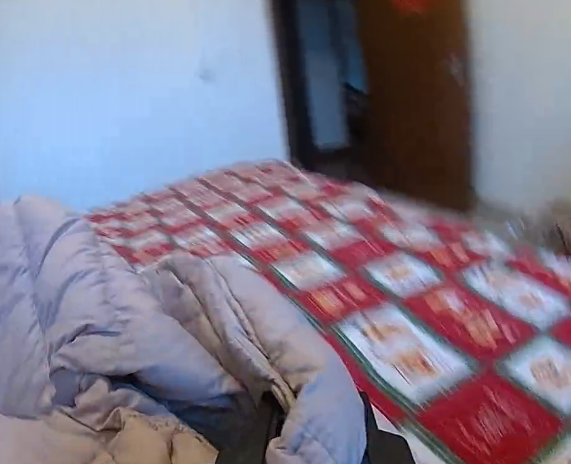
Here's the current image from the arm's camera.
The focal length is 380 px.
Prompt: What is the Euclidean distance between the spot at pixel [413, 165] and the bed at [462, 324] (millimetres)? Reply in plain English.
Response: The spot at pixel [413, 165] and the bed at [462, 324] are 2573 millimetres apart.

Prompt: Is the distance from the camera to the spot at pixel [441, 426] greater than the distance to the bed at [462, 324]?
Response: no

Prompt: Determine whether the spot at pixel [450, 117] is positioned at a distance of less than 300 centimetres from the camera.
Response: yes

